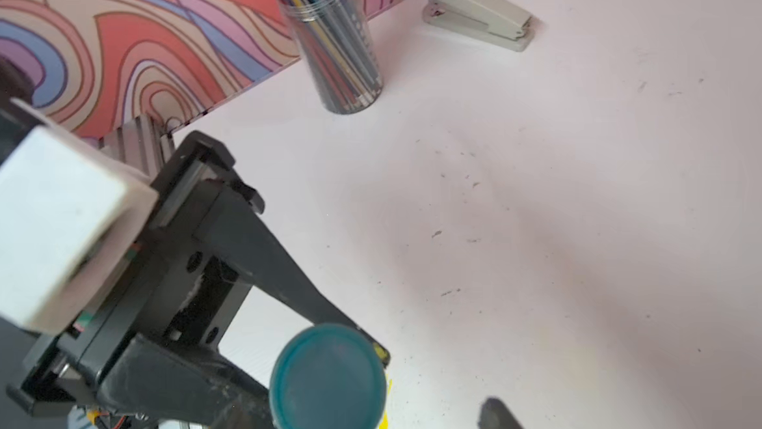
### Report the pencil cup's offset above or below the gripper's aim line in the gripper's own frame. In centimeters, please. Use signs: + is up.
1.6

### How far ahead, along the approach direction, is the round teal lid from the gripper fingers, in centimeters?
2.3

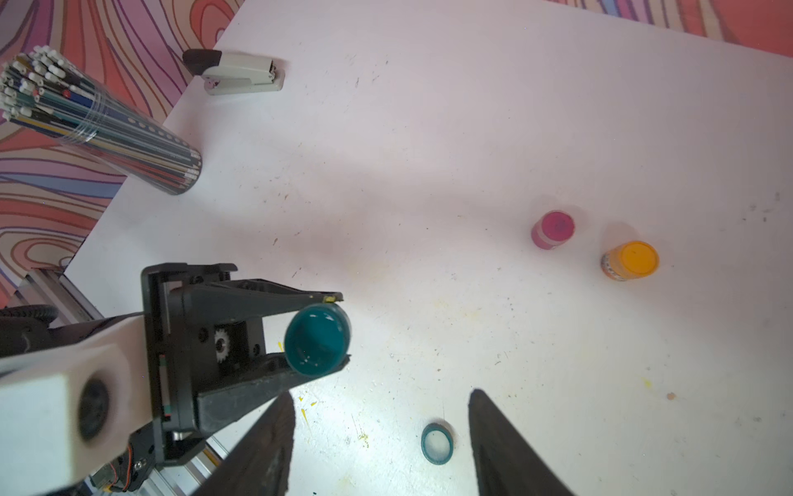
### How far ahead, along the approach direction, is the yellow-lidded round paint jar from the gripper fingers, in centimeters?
17.3

